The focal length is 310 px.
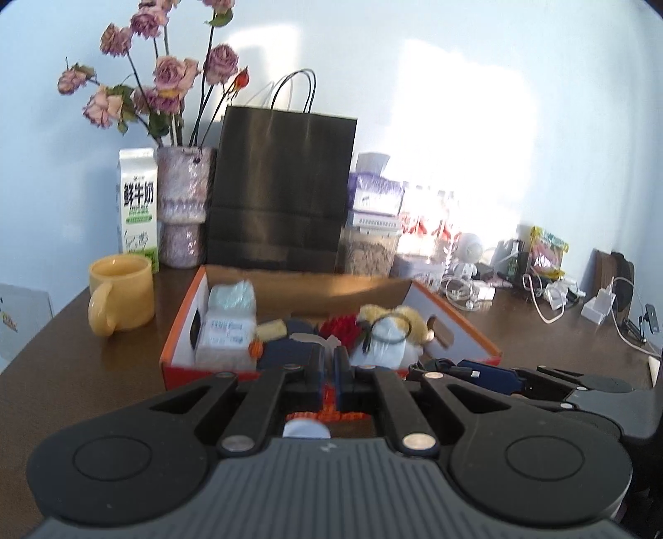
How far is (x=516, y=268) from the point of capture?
2.541ft

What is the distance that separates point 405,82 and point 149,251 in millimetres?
664

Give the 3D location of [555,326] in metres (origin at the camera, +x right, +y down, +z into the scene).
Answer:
(0.505, 0.112, 0.553)

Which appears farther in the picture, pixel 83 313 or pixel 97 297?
pixel 83 313

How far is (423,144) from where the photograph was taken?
0.669m

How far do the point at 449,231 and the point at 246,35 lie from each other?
26.15 inches

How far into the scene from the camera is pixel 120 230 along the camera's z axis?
0.454 meters

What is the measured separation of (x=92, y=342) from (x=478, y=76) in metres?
0.976

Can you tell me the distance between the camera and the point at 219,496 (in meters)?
0.041

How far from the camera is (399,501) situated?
0.042 m

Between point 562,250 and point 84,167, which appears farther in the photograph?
point 562,250

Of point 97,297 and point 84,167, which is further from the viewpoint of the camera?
point 84,167

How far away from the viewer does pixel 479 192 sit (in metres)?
0.735

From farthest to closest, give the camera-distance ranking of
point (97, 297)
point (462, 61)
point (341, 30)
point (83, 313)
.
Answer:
point (462, 61) → point (341, 30) → point (83, 313) → point (97, 297)

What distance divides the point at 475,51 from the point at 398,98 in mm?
296

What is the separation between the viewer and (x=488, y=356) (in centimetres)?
29.6

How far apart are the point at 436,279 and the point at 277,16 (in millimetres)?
701

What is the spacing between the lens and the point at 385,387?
3.34 inches

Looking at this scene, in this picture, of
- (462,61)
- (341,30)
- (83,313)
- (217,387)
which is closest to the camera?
(217,387)

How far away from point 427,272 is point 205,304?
44.9cm

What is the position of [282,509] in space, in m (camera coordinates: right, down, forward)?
(-0.008, 0.038, 0.040)

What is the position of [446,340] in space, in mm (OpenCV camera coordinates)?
(152, 82, 378)

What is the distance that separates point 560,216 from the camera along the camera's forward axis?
80.8 centimetres
